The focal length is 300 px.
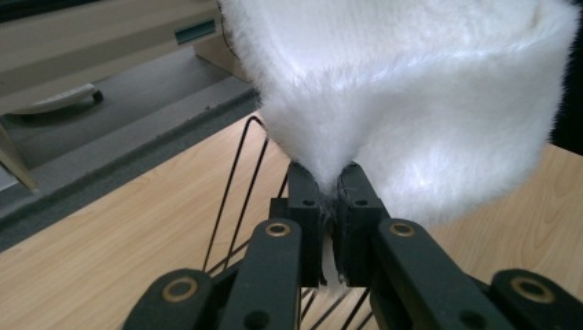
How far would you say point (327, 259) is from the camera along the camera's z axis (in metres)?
0.09

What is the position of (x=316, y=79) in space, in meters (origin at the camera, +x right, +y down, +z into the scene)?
(0.008, -0.028, 0.099)

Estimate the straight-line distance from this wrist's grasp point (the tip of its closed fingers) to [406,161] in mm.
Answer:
42

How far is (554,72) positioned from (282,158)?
1.236 feet

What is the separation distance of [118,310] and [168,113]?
4.471 feet

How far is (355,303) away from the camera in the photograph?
12.50 inches

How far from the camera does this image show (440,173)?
0.439 ft

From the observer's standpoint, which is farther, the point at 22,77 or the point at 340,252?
the point at 22,77

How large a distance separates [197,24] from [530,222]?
143.3 centimetres

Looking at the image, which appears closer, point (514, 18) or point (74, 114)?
point (514, 18)

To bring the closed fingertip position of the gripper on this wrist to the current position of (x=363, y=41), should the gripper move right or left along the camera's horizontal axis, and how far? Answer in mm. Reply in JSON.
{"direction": "right", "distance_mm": 20}

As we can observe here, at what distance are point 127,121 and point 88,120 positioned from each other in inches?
8.07

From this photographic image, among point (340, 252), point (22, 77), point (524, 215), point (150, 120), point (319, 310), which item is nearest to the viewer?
point (340, 252)

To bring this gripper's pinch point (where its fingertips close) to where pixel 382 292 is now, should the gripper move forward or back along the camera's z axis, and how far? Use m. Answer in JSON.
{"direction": "back", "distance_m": 0.043}

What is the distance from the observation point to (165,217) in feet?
1.30

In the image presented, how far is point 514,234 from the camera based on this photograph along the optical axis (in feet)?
1.22

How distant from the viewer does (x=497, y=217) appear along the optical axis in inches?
15.39

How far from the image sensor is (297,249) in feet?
0.21

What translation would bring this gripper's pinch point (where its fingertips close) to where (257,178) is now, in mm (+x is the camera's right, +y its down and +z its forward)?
(-60, 12, 332)

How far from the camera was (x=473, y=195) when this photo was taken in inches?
5.49

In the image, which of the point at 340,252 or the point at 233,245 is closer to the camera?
the point at 340,252

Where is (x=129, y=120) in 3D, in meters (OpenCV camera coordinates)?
(-0.815, -0.226, 1.494)

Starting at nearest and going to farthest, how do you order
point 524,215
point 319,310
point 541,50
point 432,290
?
point 432,290 → point 541,50 → point 319,310 → point 524,215

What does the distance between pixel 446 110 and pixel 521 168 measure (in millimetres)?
59

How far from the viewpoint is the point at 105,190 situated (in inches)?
46.93

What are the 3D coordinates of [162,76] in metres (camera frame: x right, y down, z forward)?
(-0.778, -0.537, 1.793)

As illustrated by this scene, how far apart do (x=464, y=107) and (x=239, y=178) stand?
0.36m
